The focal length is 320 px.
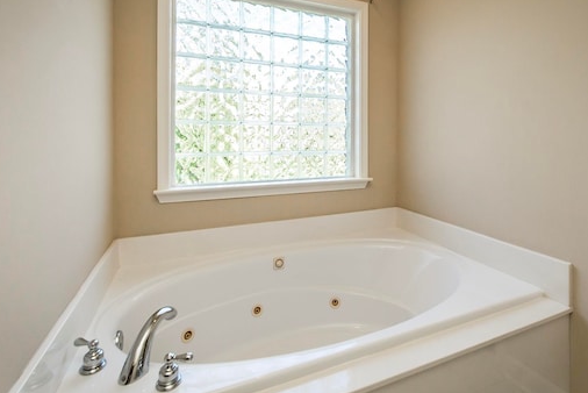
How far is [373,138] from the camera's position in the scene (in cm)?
226

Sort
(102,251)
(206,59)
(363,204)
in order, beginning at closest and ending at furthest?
(102,251), (206,59), (363,204)

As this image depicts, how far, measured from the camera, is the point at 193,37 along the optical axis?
186cm

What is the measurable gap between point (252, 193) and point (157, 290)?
73cm

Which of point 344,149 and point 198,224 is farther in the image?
point 344,149

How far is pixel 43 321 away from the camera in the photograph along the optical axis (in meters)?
0.89

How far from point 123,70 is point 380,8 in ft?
5.63

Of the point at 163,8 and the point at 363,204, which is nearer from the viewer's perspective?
the point at 163,8

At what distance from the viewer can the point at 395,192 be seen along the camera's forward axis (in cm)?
238

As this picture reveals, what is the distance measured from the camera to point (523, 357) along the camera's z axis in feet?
4.00

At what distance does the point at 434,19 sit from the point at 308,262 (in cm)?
171

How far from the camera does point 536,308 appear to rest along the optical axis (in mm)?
1320

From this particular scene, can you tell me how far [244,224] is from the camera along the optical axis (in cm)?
199

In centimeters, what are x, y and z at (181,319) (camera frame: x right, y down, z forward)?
(-55, 60, 166)

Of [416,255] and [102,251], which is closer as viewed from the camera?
[102,251]

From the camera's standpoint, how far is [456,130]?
182 centimetres

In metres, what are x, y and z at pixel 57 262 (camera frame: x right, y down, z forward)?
(-0.69, 0.19, 0.98)

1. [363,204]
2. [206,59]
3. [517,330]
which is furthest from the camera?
[363,204]

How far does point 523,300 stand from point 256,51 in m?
1.94

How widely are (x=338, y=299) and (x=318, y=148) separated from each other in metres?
1.00

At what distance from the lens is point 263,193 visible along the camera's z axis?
6.63 feet

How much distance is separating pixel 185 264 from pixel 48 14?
49.3 inches

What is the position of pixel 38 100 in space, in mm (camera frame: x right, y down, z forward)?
(-664, -252, 857)
